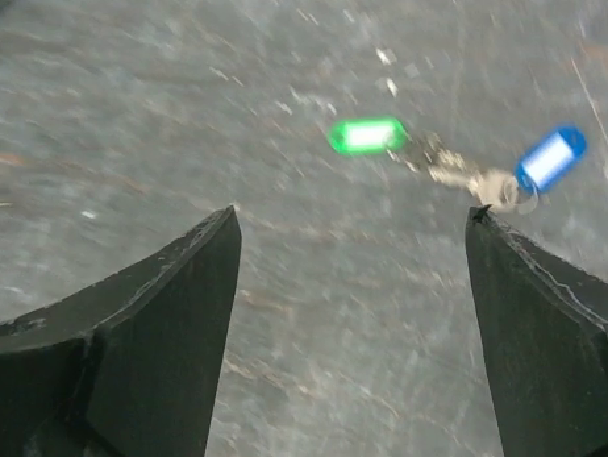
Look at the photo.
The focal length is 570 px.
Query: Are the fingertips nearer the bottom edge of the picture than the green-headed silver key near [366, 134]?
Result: Yes.
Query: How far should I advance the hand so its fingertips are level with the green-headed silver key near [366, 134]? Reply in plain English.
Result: That'd be 0.159 meters.
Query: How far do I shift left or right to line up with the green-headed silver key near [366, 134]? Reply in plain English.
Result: Should be 0.007 meters right.
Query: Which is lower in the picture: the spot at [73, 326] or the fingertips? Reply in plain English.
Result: In the picture, the spot at [73, 326] appears lower than the fingertips.
